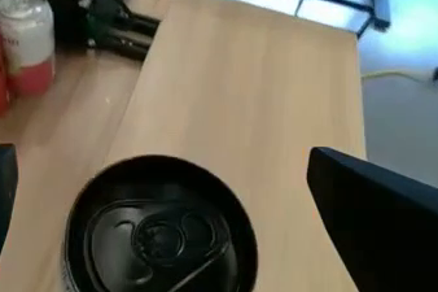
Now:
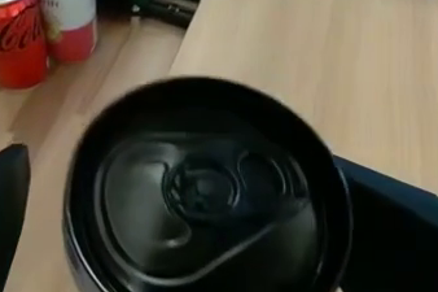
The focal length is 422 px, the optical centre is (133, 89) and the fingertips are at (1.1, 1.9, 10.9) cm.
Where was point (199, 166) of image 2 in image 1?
[156, 224]
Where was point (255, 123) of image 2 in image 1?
[196, 194]
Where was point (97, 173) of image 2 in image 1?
[85, 231]
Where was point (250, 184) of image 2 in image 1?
[191, 236]
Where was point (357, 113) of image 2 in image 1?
[284, 144]
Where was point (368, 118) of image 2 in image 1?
[294, 148]
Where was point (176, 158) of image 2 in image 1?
[140, 219]
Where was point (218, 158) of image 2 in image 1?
[169, 218]
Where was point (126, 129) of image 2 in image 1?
[104, 197]
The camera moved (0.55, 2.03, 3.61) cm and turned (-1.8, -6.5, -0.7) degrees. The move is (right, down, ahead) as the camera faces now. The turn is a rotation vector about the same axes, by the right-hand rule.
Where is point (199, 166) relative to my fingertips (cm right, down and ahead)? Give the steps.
Same point in image 1: (156, 224)
Lens distortion: small
Corrected for the turn = (156, 224) rotated by (1.8, 6.5, 0.7) degrees = (202, 212)
Parallax in y = 212 − 166 = 46 px
Pixels from centre = 212 − 89 = 123 px
Depth = (focal length × move down − pixels from centre × move ahead) ÷ parallax = (422 × 2.03 − 123 × 3.61) ÷ 46 = (856.66 − 444.03) ÷ 46 = 412.63 ÷ 46 = 9.0 cm
Right of the camera = (x − centre x) × depth ÷ focal length = (199 − 133) × 9.0 ÷ 422 = 1.4 cm
Down from the camera = (y − centre y) × depth ÷ focal length = (166 − 89) × 9.0 ÷ 422 = 1.6 cm
Offset = (right, down, depth) − fingertips = (1.4, 1.6, 9.0) − (1.1, 1.9, 10.9) = (0.3, -0.3, -1.9) cm
Between the fingers? yes
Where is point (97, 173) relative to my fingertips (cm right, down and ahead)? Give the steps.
Same point in image 1: (85, 231)
Lens distortion: small
Corrected for the turn = (85, 231) rotated by (1.8, 6.5, 0.7) degrees = (132, 215)
Parallax in y = 215 − 173 = 42 px
Pixels from centre = 215 − 89 = 126 px
Depth = (focal length × move down − pixels from centre × move ahead) ÷ parallax = (422 × 2.03 − 126 × 3.61) ÷ 42 = (856.66 − 454.86) ÷ 42 = 401.8 ÷ 42 = 9.6 cm
Right of the camera = (x − centre x) × depth ÷ focal length = (97 − 133) × 9.6 ÷ 422 = -0.8 cm
Down from the camera = (y − centre y) × depth ÷ focal length = (173 − 89) × 9.6 ÷ 422 = 1.9 cm
Offset = (right, down, depth) − fingertips = (-0.8, 1.9, 9.6) − (1.1, 1.9, 10.9) = (-1.9, 0.0, -1.3) cm
Between the fingers? yes
